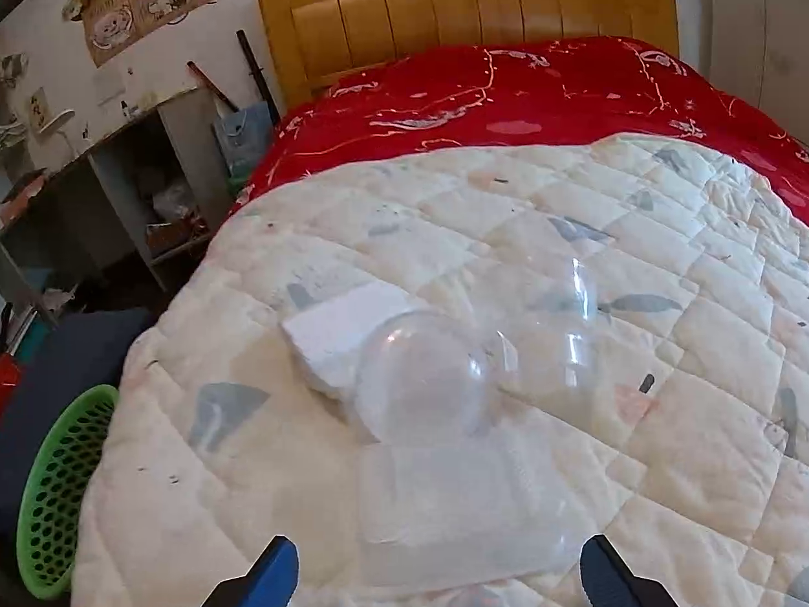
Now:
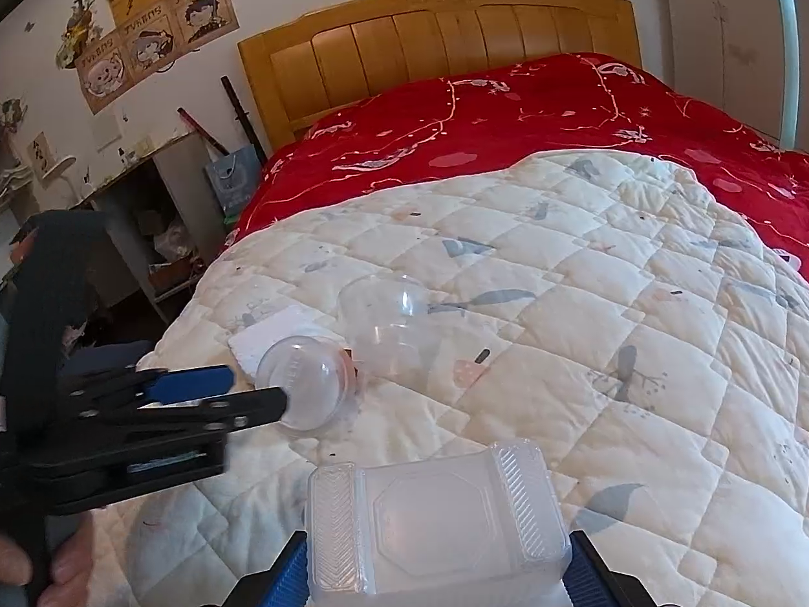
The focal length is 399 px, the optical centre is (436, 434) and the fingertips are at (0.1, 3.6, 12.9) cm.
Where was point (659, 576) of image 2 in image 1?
out of view
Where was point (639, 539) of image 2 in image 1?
out of view
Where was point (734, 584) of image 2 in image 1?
out of view
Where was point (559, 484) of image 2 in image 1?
[759, 564]
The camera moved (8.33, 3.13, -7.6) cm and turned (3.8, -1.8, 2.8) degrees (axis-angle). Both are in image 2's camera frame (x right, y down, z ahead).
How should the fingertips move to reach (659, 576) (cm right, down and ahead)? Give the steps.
In image 1: out of view, so can't triangulate
Estimated depth ≈ 13.6 cm
Right of the camera ≈ 9.1 cm
Down from the camera ≈ 5.8 cm
Offset = (right, down, depth) - fingertips = (9.1, 5.8, 13.6) - (0.1, 3.6, 12.9) = (9.0, 2.2, 0.7) cm
Would the fingertips close on that exact spot? no
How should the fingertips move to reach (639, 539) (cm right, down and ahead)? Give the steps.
In image 1: out of view, so can't triangulate
Estimated depth ≈ 15.1 cm
Right of the camera ≈ 8.7 cm
Down from the camera ≈ 4.5 cm
Offset = (right, down, depth) - fingertips = (8.7, 4.5, 15.1) - (0.1, 3.6, 12.9) = (8.6, 0.9, 2.2) cm
Would the fingertips close on that exact spot? no
